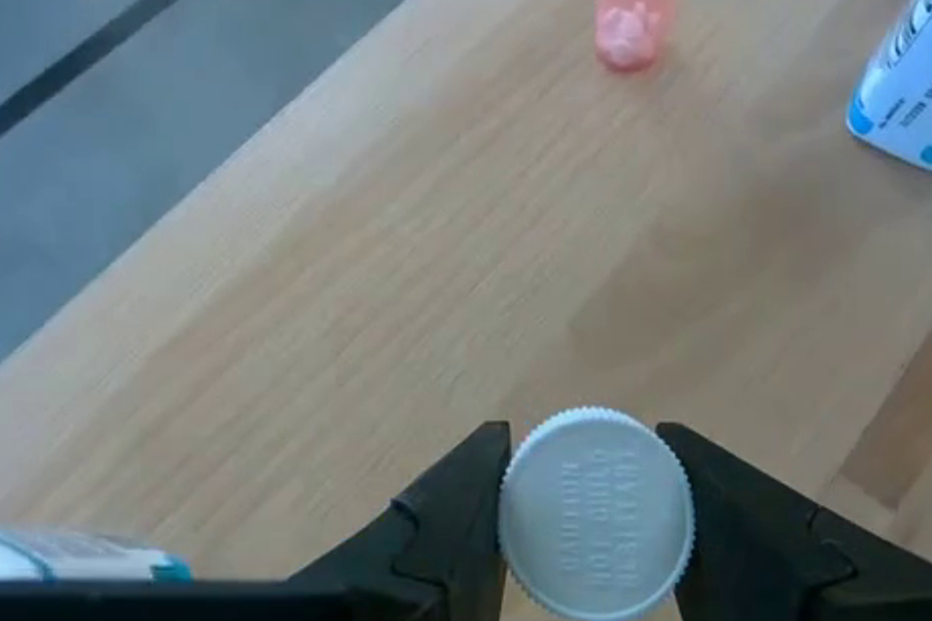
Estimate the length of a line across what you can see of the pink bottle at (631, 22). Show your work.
Real size ~ 2.4 cm
Endpoints: (595, 22), (672, 22)
Size in the image = 672 - 595 = 77 px
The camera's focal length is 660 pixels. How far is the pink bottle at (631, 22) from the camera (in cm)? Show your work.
Depth = focal length * real size / size in the image = 660 * 2.4 / 77 = 20.6 cm
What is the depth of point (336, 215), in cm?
19.6
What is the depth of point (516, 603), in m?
0.160
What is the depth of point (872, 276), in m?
0.185
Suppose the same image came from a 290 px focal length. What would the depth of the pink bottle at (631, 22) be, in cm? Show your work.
Depth = focal length * real size / size in the image = 290 * 2.4 / 77 = 9.0 cm
